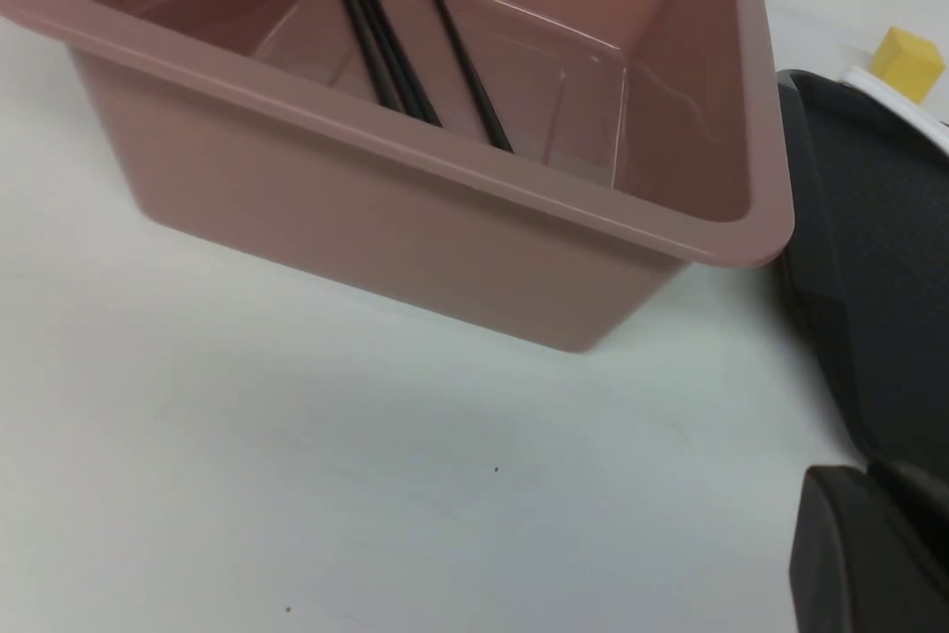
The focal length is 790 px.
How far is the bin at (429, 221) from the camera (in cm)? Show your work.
Actual size ≈ 19.8 cm
Edges: (124, 176), (787, 176)
Size in the image = 787 - 124 = 663 px
Distance = focal length * actual size / size in the image = 790 * 19.8 / 663 = 23.6 cm
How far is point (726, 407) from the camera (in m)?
0.296
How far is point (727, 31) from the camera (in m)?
0.327
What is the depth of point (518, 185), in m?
0.197
